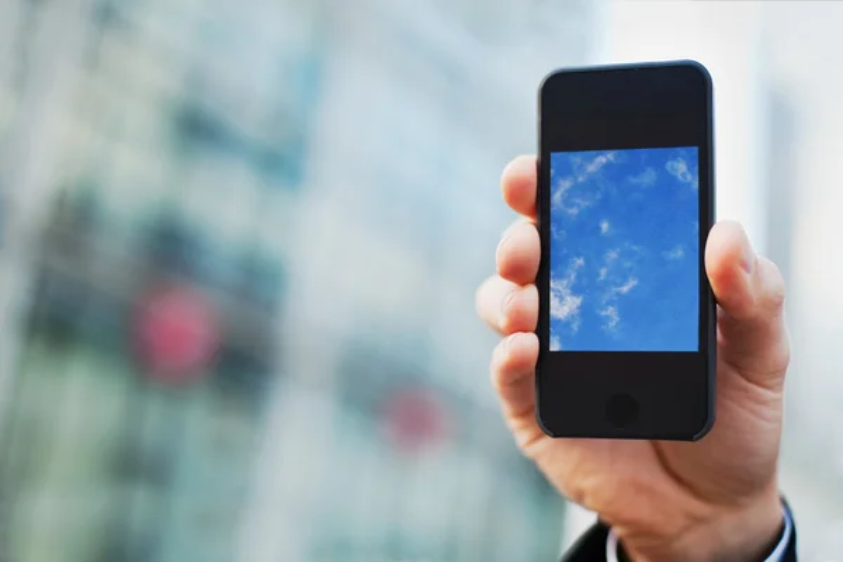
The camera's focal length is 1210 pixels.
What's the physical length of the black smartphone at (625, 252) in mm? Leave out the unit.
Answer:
121
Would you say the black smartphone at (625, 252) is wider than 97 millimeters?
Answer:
No.
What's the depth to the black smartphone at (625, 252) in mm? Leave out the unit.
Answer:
391
